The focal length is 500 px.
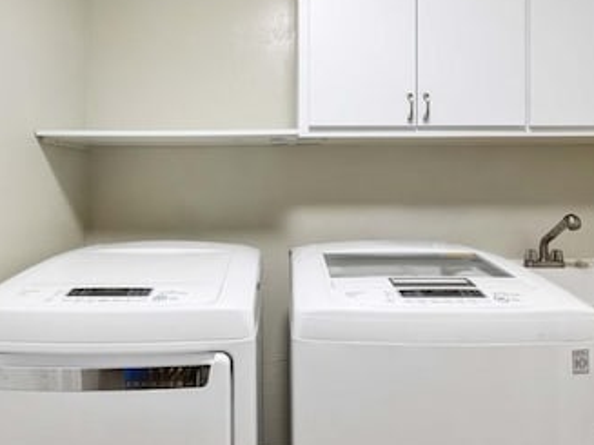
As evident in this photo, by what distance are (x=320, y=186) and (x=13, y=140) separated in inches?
44.7

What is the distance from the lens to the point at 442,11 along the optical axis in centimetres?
160

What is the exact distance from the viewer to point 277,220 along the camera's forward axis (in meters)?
2.06

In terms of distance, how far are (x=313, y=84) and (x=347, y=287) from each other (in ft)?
2.31

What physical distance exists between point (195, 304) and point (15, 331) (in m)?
0.38

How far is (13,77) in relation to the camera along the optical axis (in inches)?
54.7

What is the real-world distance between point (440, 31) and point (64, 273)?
4.48 feet

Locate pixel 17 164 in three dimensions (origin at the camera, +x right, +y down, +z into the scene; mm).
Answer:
(-840, -176, 1433)

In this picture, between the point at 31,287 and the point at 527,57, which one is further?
the point at 527,57

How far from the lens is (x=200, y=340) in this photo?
1079 millimetres

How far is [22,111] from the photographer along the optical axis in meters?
1.45

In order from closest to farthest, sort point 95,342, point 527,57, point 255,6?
point 95,342 < point 527,57 < point 255,6

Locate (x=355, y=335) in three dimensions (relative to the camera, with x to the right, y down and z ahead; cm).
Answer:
(13, 25, 116)

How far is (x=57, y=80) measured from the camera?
5.53ft

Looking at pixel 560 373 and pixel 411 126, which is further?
pixel 411 126

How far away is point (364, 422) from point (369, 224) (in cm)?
102

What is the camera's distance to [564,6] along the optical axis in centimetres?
162

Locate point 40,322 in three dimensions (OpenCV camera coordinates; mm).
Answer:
(-547, 209, 1047)

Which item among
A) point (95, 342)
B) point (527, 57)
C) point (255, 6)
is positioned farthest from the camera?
point (255, 6)

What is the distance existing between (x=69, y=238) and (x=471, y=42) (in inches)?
62.6

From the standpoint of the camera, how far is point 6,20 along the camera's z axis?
1.34 metres

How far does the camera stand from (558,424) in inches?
46.4

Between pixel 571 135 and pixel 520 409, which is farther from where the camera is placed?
pixel 571 135
